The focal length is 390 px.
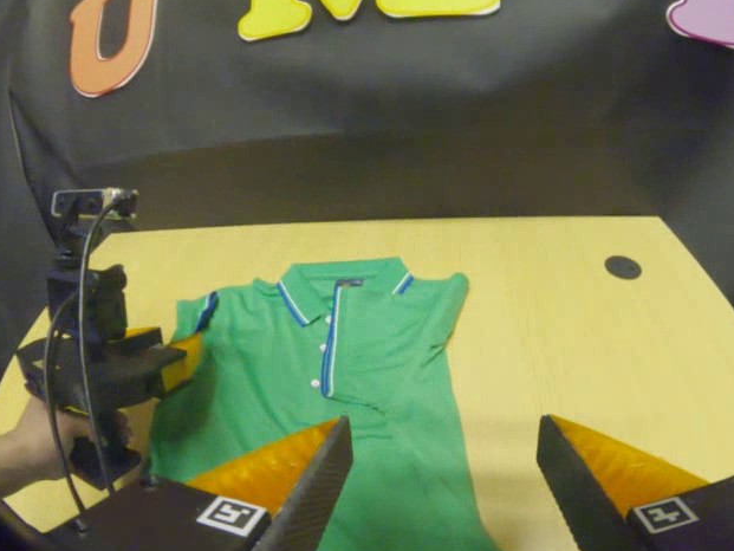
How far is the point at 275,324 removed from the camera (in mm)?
442

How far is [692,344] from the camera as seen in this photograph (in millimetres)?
310

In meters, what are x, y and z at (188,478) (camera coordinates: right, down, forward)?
(-0.184, 0.216, 0.283)

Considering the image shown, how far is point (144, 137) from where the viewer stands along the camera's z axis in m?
0.53

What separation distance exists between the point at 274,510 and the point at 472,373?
303mm

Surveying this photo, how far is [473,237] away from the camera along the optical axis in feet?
1.77

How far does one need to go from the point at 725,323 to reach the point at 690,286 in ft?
0.28

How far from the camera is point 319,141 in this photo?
0.49 m

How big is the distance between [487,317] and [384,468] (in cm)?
22.3

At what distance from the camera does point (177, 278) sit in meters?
0.55

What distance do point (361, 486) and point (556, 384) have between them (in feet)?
0.70

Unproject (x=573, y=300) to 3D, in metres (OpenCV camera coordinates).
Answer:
(0.247, 0.037, 0.407)

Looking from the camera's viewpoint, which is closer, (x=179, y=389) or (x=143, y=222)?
(x=179, y=389)

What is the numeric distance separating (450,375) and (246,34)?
21.63 inches

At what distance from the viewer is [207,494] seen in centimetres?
8.1

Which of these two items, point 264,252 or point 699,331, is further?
point 264,252

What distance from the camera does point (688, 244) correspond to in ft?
1.58

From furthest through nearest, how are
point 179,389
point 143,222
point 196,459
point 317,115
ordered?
point 143,222
point 317,115
point 179,389
point 196,459

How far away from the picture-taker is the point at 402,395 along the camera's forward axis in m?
0.34

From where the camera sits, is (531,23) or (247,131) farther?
(247,131)

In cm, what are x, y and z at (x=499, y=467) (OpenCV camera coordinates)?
(10.3, 18.8, 27.0)

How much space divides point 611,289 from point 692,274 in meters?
0.15

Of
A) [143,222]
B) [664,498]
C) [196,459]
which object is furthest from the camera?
[143,222]
